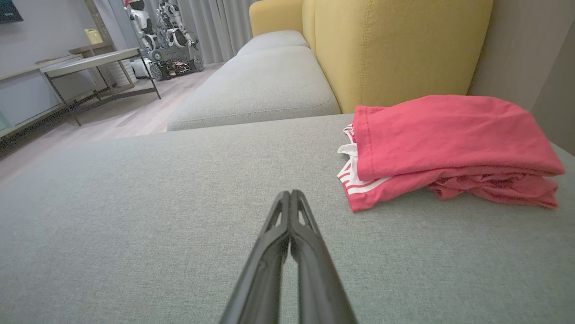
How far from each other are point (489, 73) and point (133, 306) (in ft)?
2.56

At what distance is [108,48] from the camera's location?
247.5cm

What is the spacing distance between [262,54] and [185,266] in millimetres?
1289

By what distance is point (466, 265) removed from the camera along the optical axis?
0.632ft

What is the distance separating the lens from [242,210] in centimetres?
26.7

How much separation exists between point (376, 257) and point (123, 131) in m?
1.96

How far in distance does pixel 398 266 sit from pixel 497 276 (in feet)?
0.27

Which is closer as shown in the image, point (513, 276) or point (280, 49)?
point (513, 276)

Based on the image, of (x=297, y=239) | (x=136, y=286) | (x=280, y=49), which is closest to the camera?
(x=297, y=239)

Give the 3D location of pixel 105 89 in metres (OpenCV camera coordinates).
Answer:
(-2.100, -1.039, 2.480)

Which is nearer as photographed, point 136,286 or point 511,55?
point 136,286

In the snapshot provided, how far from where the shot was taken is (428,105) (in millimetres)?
270

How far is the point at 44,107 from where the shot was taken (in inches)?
72.47

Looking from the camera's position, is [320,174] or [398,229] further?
[320,174]

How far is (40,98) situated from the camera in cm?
180.0

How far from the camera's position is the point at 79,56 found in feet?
7.17

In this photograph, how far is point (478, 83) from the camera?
1.745ft

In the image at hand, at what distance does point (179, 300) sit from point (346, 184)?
209mm

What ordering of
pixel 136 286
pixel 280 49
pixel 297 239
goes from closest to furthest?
pixel 297 239 < pixel 136 286 < pixel 280 49

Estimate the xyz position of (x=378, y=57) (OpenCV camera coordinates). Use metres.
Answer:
(0.213, -0.288, 0.515)

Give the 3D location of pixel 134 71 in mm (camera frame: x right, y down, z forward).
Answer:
(-2165, -1540, 3073)

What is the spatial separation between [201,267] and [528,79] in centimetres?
67.1

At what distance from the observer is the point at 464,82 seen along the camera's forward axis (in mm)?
540
